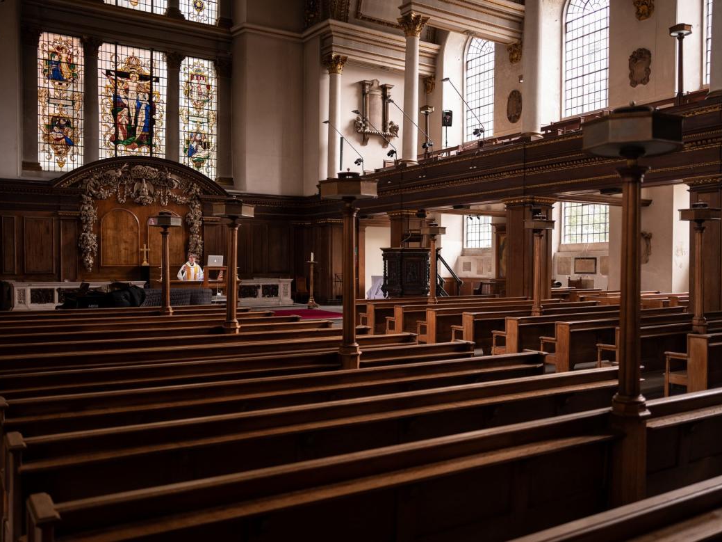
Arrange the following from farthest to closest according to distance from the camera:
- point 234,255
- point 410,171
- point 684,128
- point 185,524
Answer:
point 410,171
point 684,128
point 234,255
point 185,524

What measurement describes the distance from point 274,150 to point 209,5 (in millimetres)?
5210

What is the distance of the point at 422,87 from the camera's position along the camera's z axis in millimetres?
23849

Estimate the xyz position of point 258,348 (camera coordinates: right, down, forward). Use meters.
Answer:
(-0.88, 0.67, 5.54)

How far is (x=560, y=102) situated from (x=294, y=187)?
29.7ft

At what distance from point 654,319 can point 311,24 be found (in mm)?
16898

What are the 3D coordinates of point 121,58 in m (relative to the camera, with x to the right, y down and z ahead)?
(-7.37, -6.53, 20.03)

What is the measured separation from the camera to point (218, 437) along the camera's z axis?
3.00 meters

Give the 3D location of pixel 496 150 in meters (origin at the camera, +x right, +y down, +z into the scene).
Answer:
(3.05, -2.70, 14.36)

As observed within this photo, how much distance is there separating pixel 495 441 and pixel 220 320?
5.04 meters

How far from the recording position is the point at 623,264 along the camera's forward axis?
2905mm

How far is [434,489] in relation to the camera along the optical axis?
269 centimetres

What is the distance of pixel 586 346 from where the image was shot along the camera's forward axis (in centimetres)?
775

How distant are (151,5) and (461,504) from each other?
70.0 ft

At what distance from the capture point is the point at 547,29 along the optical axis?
19.0 meters

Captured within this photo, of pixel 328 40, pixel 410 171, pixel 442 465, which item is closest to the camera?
pixel 442 465

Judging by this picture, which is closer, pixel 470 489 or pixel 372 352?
pixel 470 489

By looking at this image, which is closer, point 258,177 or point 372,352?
point 372,352

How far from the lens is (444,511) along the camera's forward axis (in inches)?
107

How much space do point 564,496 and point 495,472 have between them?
45 cm

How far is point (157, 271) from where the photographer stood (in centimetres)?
1925

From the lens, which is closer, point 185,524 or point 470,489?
point 185,524

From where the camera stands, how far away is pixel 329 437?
324 cm
